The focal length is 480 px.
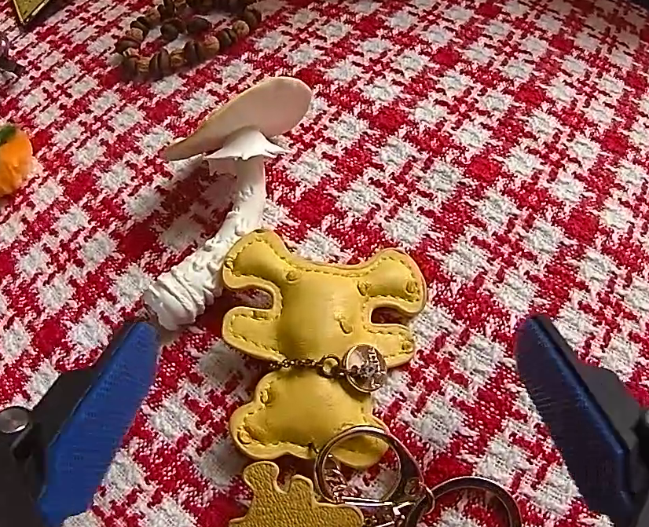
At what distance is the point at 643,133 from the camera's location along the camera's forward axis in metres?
0.17

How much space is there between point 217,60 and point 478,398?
0.588 feet

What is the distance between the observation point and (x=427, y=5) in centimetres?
21.9

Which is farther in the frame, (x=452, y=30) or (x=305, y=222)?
(x=452, y=30)

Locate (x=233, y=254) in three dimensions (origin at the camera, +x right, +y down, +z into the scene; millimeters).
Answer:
(-27, -3, 145)

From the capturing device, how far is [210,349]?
147 millimetres

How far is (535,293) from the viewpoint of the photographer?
0.483 feet

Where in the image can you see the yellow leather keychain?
(317, 333)

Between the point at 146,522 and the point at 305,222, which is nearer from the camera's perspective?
the point at 146,522

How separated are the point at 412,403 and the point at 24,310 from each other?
139 millimetres

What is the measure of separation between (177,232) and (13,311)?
0.07 meters

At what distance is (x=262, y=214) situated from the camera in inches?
6.18

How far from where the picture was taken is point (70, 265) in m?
0.16

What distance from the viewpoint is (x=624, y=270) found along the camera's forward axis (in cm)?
14.7

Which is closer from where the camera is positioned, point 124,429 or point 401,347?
point 124,429

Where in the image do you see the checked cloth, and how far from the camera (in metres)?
(534, 169), 0.169 metres

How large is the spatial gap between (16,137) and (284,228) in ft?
0.41

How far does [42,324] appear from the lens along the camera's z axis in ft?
0.50

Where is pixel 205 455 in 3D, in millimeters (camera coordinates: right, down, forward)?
(-34, 57, 132)
